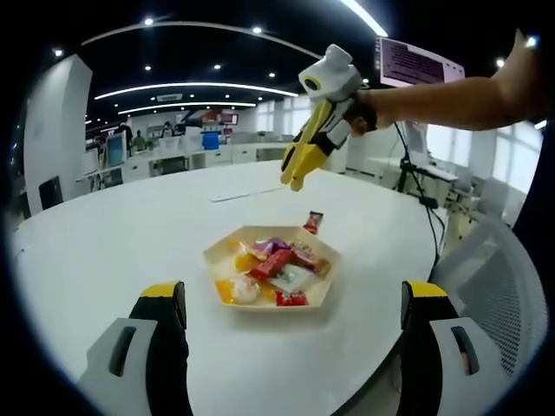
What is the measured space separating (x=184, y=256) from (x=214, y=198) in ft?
1.029

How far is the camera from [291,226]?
366 millimetres

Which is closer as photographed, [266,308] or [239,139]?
[266,308]

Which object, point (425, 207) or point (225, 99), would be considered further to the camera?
point (225, 99)

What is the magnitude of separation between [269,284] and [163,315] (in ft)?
0.605

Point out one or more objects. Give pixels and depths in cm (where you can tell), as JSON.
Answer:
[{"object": "tray", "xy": [217, 260], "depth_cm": 28.3}, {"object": "white table", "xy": [103, 234]}]

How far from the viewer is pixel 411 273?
0.275 meters

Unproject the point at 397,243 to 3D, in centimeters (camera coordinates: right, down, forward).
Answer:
(25.5, 8.9, 37.2)

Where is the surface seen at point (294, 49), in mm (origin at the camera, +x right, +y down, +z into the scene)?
(108, -3387, 2891)

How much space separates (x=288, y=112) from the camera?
17.915 feet

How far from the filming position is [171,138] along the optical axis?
188.2 centimetres

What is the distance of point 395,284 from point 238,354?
0.864ft

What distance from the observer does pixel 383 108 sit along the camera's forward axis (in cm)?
21.9

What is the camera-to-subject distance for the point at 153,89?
3.528m

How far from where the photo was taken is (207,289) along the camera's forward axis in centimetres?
23.5

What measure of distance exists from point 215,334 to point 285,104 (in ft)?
20.748

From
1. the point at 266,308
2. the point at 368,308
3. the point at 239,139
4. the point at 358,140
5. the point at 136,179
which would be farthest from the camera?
the point at 358,140

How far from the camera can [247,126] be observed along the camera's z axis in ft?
20.308
